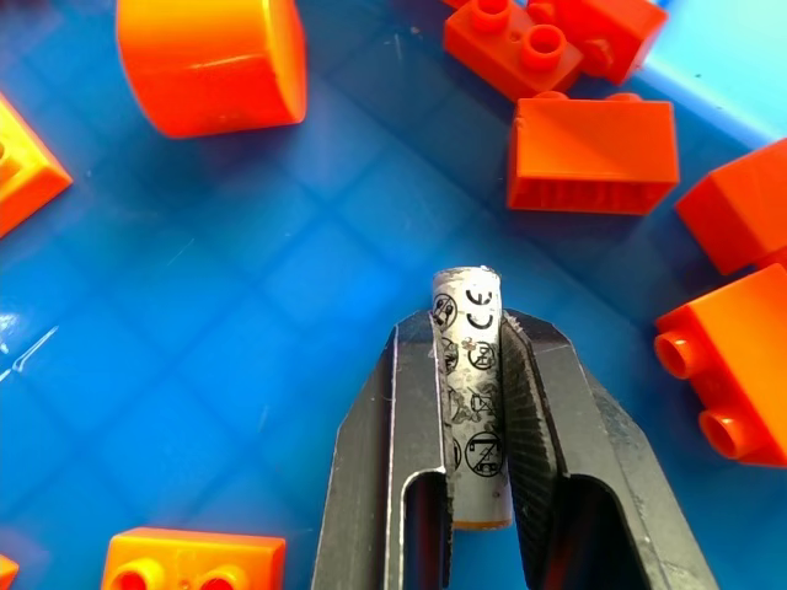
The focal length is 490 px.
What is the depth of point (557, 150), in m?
0.103
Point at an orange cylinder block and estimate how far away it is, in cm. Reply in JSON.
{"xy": [212, 63], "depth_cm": 9.8}
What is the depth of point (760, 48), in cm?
12.6
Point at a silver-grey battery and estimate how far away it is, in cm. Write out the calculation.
Position in the image: (469, 369)
Endpoints: (464, 267), (477, 526)
Size in pixels = sqrt((477 - 464)**2 + (526 - 267)**2) = 259 px
Physical size ~ 4.7 cm
Distance = focal length * physical size / size in pixels = 490 * 4.7 / 259 = 8.9 cm
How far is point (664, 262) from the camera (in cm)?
11.1
